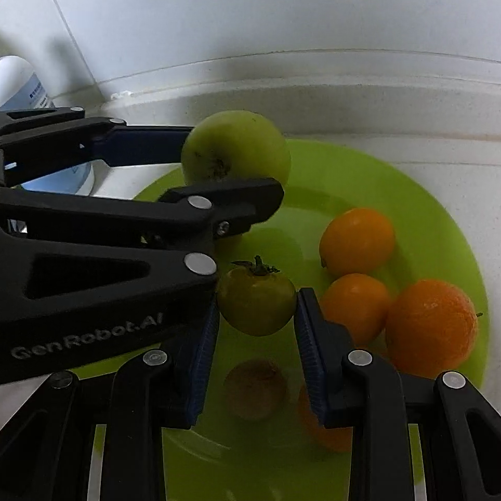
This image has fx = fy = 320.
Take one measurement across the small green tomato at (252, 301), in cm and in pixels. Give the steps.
Physical size ≈ 2.7 cm
Edge pixels: (234, 327), (277, 269)
Size in pixels = √((277 − 234)² + (327 − 269)²) = 72 px
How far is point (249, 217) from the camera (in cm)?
10.9
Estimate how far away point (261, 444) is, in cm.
11.7
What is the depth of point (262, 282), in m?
0.111
